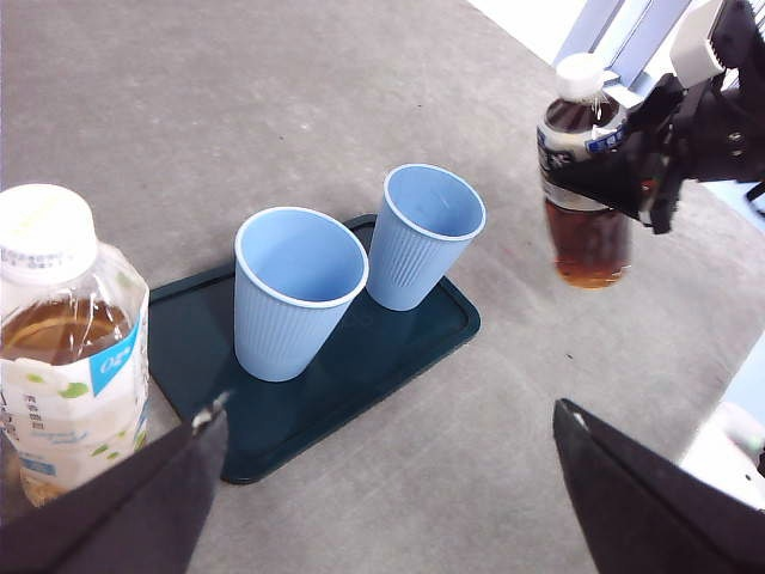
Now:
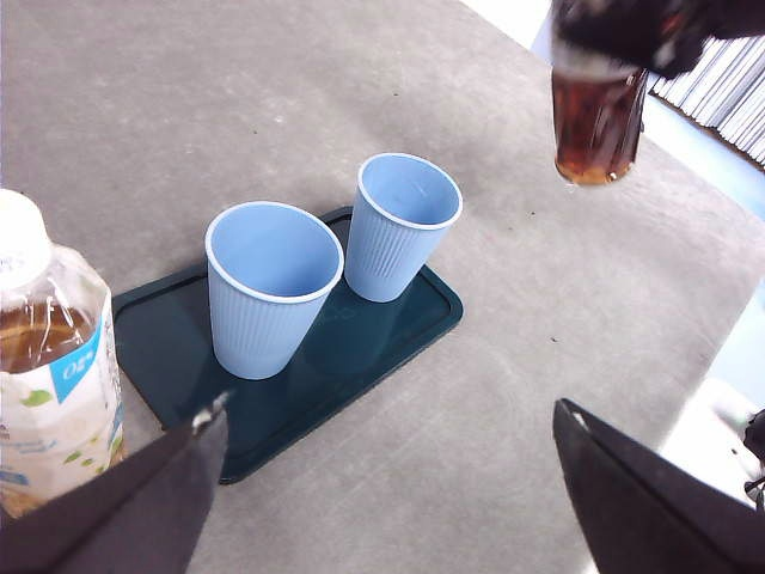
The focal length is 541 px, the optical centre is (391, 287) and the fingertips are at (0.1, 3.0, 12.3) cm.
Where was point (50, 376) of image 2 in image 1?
[89, 369]
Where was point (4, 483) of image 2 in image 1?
[31, 472]
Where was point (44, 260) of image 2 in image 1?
[91, 256]
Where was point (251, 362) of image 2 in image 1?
[271, 364]
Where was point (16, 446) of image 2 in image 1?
[48, 436]
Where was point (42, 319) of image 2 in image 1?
[85, 314]
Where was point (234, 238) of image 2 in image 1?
[263, 242]
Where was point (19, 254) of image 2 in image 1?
[69, 249]
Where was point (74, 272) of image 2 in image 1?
[116, 269]
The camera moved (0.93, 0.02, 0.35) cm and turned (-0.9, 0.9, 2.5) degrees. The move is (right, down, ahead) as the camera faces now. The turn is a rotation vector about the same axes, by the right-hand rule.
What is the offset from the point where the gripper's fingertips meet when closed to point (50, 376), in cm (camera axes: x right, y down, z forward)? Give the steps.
In image 1: (89, 369)
Lens distortion: small
Without the rotation = (89, 369) rotated by (0.9, -0.9, -2.5) degrees = (82, 374)
Disparity in x = 82 - 50 = 32 px
Pixels from centre = 82 - 391 = -309 px
Depth = (focal length · move right - pixels from centre · move ahead) / disparity = (541 · 0.93 - (-309) · 0.35) / 32 = (503.13 - (-108.15)) / 32 = 611.28 / 32 = 19.1 cm
Right of the camera = (x - centre x) · depth / focal length = (50 - 391) · 19.1 / 541 = -12.0 cm
Down from the camera = (y - centre y) · depth / focal length = (376 - 287) · 19.1 / 541 = 3.1 cm
From the fingertips = (right, down, depth) - fingertips = (-12.0, 3.1, 19.1) - (0.1, 3.0, 12.3) = (-12.1, 0.1, 6.8) cm
Would the fingertips close on that exact spot? no
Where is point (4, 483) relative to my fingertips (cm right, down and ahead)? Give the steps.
In image 1: (31, 472)
Lens distortion: small
Without the rotation = (31, 472) rotated by (0.9, -0.9, -2.5) degrees = (29, 480)
Disparity in x = 29 - 4 = 25 px
Pixels from centre = 29 - 391 = -362 px
Depth = (focal length · move right - pixels from centre · move ahead) / disparity = (541 · 0.93 - (-362) · 0.35) / 25 = (503.13 - (-126.7)) / 25 = 629.83 / 25 = 25.2 cm
Right of the camera = (x - centre x) · depth / focal length = (4 - 391) · 25.2 / 541 = -18.0 cm
Down from the camera = (y - centre y) · depth / focal length = (483 - 287) · 25.2 / 541 = 9.1 cm
From the fingertips = (right, down, depth) - fingertips = (-18.0, 9.1, 25.2) - (0.1, 3.0, 12.3) = (-18.1, 6.1, 12.9) cm
Would the fingertips close on that exact spot? no
